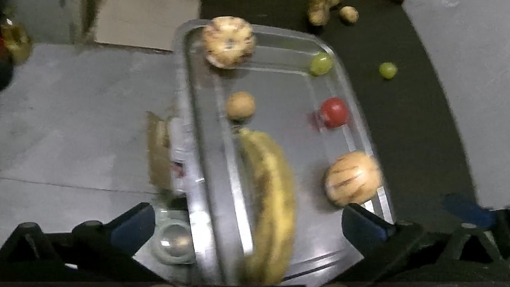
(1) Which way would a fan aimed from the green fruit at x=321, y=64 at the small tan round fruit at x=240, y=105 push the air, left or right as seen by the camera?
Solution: left
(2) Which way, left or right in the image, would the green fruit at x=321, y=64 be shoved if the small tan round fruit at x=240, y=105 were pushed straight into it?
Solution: right
